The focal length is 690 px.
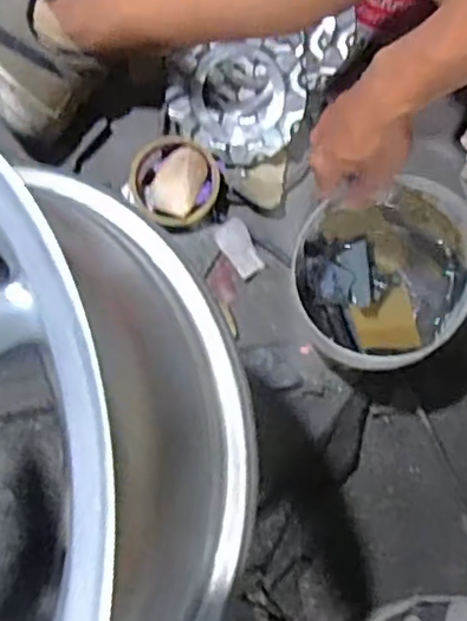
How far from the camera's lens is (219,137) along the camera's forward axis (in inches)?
26.54

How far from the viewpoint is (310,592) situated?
0.622 m

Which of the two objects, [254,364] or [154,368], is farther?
[254,364]

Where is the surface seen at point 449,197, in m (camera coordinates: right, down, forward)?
(0.182, -0.096, 0.560)

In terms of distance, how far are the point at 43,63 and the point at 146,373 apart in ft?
1.207

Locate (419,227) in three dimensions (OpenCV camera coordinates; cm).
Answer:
(17.0, -7.7, 61.6)

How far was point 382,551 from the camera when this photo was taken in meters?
0.627

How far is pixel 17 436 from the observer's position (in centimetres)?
65.7

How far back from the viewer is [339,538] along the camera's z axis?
62.9 cm

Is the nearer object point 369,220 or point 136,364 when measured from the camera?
point 136,364

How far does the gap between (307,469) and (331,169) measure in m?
0.267

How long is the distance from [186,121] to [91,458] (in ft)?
1.549

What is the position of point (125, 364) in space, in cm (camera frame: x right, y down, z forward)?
(-5.6, 2.7, 38.1)

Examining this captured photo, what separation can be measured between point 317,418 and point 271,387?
49mm

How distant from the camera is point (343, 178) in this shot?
0.537 metres

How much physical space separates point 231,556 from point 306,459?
210 mm

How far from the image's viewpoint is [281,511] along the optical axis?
2.057 feet

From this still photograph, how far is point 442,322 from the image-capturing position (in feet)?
1.953

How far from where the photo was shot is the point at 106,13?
591 millimetres

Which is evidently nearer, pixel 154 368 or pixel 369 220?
pixel 154 368

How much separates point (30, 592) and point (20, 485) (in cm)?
8.6
